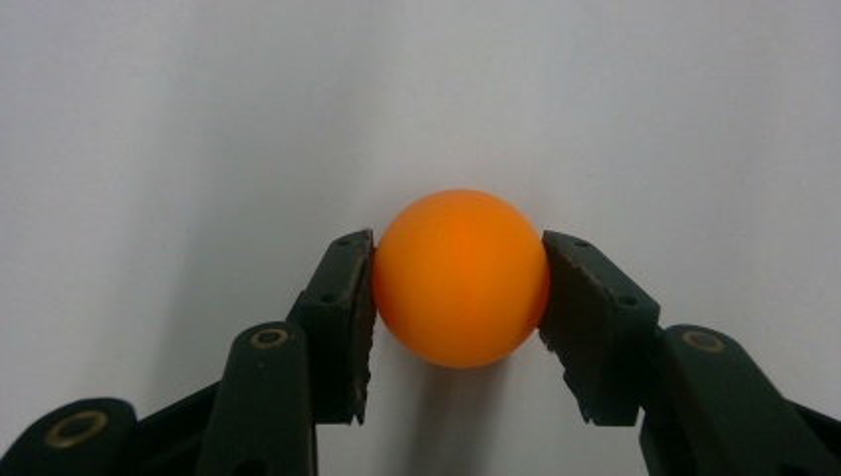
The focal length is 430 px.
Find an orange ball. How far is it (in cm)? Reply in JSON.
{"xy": [459, 256], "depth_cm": 7.8}
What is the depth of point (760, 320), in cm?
12.7
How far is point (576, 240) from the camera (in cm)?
9.5
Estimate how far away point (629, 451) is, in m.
0.12
